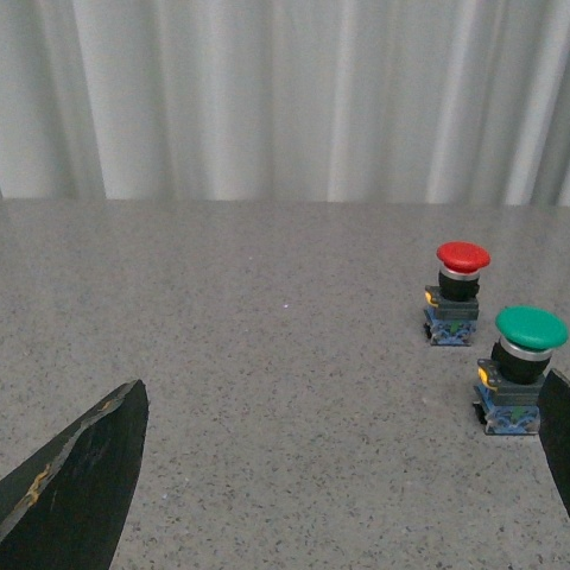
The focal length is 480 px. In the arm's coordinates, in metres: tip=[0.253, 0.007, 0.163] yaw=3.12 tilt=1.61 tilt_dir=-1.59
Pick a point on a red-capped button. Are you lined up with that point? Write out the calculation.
Red-capped button: pixel (462, 255)
Going straight down, the gripper lands: below the picture
Offset right in the picture ~ 0.116 m
Offset up in the picture ~ 0.235 m
Picture right, in the arm's axes = (cos(yaw), sin(yaw)) = (cos(3.12), sin(3.12)) = (-1.000, 0.022)
Picture up, in the arm's axes = (-sin(yaw), cos(yaw)) = (-0.022, -1.000)
Move = offset right * picture right + offset up * picture up = 0.116 * (-1.000, 0.022) + 0.235 * (-0.022, -1.000) = (-0.121, -0.232) m
Target = tip + move = (0.253, 0.007) + (-0.121, -0.232) = (0.132, -0.225) m
Distance to move = sqrt((-0.121)**2 + (-0.232)**2) = 0.262 m
Lined up (within 0.02 m)? 0.262 >= 0.02, so no
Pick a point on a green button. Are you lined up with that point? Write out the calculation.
Green button: pixel (531, 327)
Going straight down, the gripper lands: below the picture
Offset right in the picture ~ 0.126 m
Offset up in the picture ~ 0.143 m
Picture right, in the arm's axes = (cos(yaw), sin(yaw)) = (cos(3.12), sin(3.12)) = (-1.000, 0.022)
Picture up, in the arm's axes = (-sin(yaw), cos(yaw)) = (-0.022, -1.000)
Move = offset right * picture right + offset up * picture up = 0.126 * (-1.000, 0.022) + 0.143 * (-0.022, -1.000) = (-0.129, -0.140) m
Target = tip + move = (0.253, 0.007) + (-0.129, -0.140) = (0.124, -0.133) m
Distance to move = sqrt((-0.129)**2 + (-0.140)**2) = 0.190 m
Lined up (within 0.02 m)? 0.190 >= 0.02, so no
